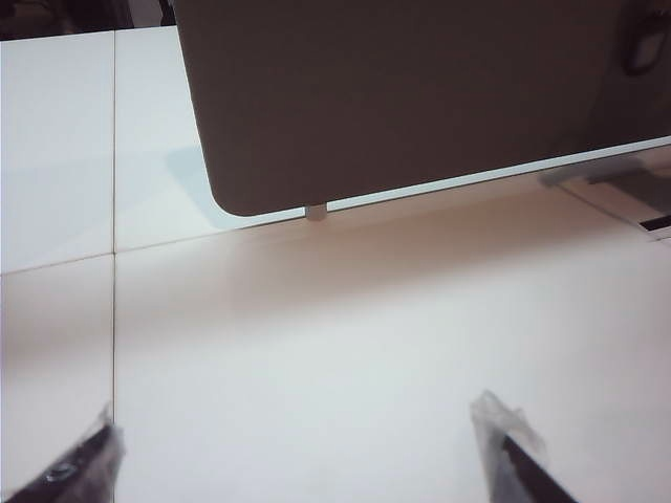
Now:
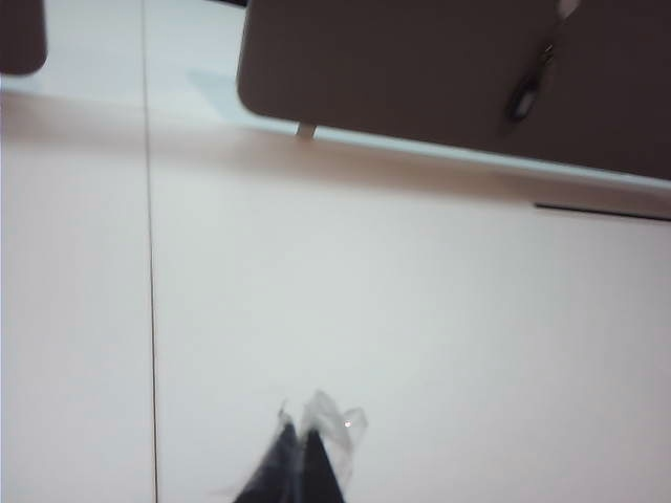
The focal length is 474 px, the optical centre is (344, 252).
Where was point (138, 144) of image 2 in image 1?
[104, 322]
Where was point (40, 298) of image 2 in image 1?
out of view
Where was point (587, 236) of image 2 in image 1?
out of view
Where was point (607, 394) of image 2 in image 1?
out of view
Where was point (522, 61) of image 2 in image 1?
[588, 33]
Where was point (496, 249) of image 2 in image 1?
[612, 342]
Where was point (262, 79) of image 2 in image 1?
[238, 178]
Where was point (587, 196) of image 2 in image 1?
out of view
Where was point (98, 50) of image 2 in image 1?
[58, 169]
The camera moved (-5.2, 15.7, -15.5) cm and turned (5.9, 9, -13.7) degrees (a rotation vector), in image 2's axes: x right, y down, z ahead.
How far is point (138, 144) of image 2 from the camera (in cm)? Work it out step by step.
Same point in image 1: (104, 322)
Lens distortion: small
With the camera's turn undone = (104, 322) rotated by (-5.9, -9, 13.7) degrees = (-20, 306)
Shift in y = 306 − 144 = 162 px
Pixels from centre = 306 − 252 = 54 px
Depth = (focal length × move down − pixels from centre × move ahead) ÷ shift = (474 × 15.7 − 54 × (-15.5)) ÷ 162 = (7441.8 − (-837)) ÷ 162 = 8278.8 ÷ 162 = 51.1 cm
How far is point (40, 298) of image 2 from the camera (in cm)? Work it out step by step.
Same point in image 1: out of view, so can't triangulate
Depth ≈ 31.2 cm
